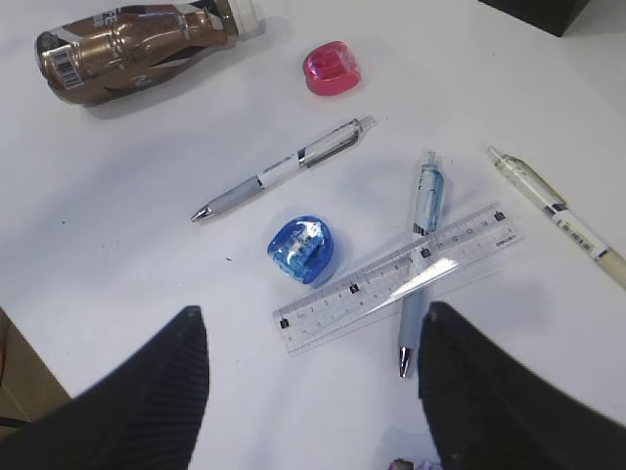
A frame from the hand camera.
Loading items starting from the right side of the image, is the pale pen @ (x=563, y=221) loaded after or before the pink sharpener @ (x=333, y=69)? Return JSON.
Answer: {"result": "before"}
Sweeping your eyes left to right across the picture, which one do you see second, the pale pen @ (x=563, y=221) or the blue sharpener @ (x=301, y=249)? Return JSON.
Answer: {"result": "the pale pen"}
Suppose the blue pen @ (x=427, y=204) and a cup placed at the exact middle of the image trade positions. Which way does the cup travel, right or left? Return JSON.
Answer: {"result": "right"}
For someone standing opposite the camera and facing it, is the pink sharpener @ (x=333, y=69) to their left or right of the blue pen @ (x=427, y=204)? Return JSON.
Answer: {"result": "right"}
